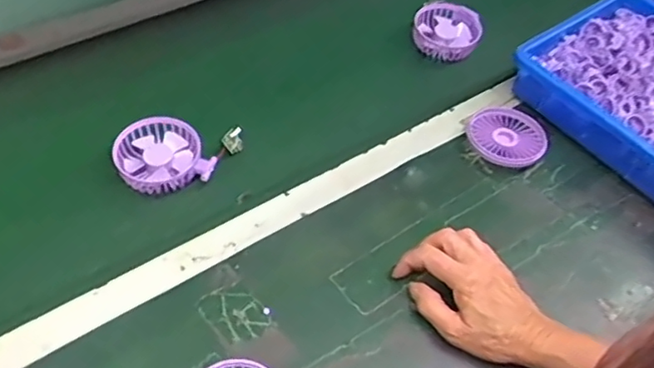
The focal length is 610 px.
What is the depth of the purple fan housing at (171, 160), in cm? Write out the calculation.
Opposite edges: (111, 158), (218, 158)
True span ≈ 11.5 cm
Apparent span = 218 - 111 = 107 px
Distance = focal length * true span / apparent span = 610 * 11.5 / 107 = 65.6 cm
